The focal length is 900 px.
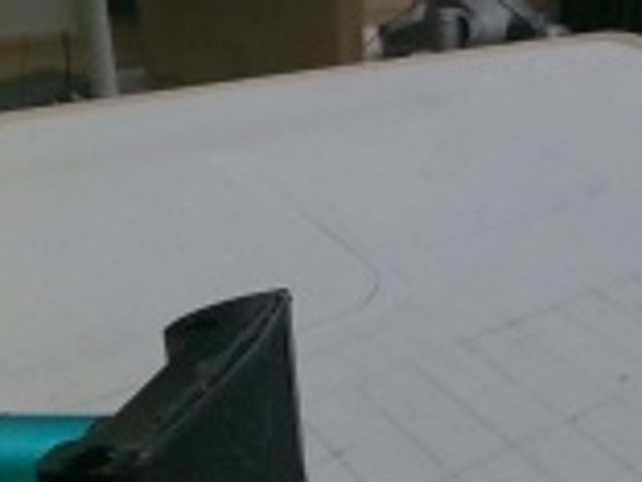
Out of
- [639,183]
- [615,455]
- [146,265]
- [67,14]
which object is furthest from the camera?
[67,14]

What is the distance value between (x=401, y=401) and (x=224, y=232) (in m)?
0.12

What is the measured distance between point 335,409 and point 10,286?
124 millimetres

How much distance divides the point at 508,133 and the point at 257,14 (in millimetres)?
1936

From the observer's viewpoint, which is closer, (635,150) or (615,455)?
(615,455)

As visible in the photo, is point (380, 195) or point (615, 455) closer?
point (615, 455)

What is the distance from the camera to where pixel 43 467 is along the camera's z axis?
70 mm

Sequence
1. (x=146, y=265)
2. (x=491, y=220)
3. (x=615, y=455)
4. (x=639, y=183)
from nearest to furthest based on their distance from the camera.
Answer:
(x=615, y=455) < (x=146, y=265) < (x=491, y=220) < (x=639, y=183)

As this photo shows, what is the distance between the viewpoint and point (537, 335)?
0.28 metres

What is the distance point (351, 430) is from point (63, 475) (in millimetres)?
174

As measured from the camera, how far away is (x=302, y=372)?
0.867 ft

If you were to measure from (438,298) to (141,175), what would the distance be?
0.15 metres

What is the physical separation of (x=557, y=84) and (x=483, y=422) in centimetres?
33.3

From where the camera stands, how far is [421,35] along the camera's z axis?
251.8cm

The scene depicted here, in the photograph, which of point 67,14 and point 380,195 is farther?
point 67,14

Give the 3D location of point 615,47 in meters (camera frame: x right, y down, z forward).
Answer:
(0.205, -0.137, 0.607)

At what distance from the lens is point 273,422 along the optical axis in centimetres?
9.2

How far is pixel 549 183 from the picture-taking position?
0.39 m

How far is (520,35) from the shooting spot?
248.6 centimetres

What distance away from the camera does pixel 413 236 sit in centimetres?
34.1

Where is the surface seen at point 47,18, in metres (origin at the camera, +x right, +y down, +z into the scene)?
(-0.525, -0.440, 1.996)

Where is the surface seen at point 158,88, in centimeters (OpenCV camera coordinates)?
(-39.1, -38.2, 245.8)

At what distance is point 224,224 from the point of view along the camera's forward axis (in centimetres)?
35.3
